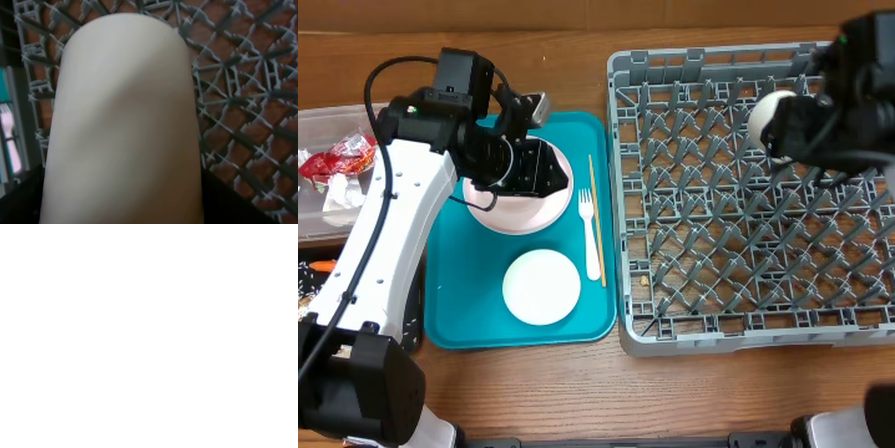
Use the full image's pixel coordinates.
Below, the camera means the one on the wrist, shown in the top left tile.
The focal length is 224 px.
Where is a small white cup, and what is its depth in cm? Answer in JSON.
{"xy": [123, 100], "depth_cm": 7.6}
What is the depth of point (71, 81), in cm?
8.7
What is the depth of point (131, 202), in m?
0.066
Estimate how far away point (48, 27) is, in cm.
36.4
